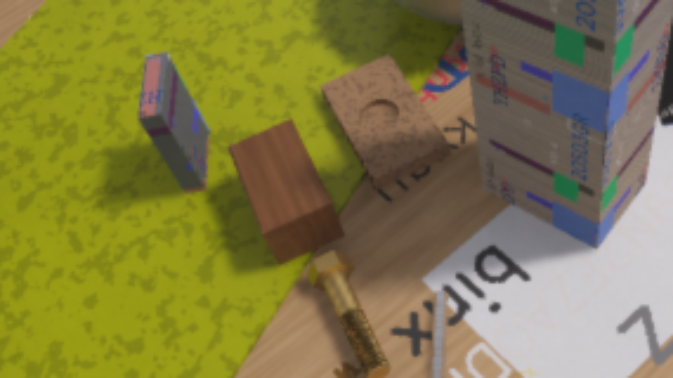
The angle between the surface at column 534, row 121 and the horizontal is 90°.
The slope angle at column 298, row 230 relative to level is 89°.
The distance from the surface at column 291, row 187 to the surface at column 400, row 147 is 5.4 cm.
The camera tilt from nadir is 37°.
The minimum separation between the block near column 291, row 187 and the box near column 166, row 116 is 1.8 cm.
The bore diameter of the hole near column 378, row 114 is 1.8 cm.
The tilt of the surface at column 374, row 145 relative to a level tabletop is 1°.
